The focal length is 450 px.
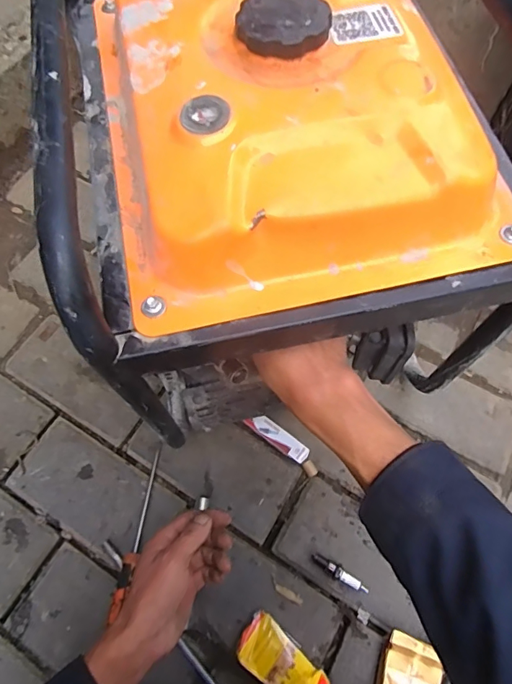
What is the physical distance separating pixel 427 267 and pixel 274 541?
1.459 ft

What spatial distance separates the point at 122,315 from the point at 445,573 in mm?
265

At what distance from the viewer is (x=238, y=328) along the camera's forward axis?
31.6 centimetres

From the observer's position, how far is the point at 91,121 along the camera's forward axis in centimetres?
40.1

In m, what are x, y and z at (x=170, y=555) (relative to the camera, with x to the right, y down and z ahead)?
(-0.083, 0.207, 0.437)

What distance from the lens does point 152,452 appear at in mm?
659

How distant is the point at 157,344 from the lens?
1.025ft

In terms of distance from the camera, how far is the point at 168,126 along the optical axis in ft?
1.03

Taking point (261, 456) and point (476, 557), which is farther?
point (261, 456)

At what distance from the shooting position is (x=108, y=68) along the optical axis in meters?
0.43

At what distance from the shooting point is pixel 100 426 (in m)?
0.69

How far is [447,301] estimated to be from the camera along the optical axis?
0.34 meters

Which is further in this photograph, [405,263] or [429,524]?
[405,263]

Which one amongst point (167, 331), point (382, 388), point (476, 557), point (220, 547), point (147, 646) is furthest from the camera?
point (382, 388)

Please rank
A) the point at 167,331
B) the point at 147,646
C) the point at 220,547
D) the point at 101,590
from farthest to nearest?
the point at 101,590
the point at 220,547
the point at 147,646
the point at 167,331

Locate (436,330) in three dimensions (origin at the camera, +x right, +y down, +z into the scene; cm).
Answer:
(29.3, -1.9, 72.9)

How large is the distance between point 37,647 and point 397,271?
0.63 m

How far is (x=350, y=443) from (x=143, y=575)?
25.6cm

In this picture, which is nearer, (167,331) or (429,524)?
(429,524)

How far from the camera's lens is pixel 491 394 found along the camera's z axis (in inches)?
27.44

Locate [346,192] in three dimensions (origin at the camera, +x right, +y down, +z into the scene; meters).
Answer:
(0.061, -0.099, 0.300)

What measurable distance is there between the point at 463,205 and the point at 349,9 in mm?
189

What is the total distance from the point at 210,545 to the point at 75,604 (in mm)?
233
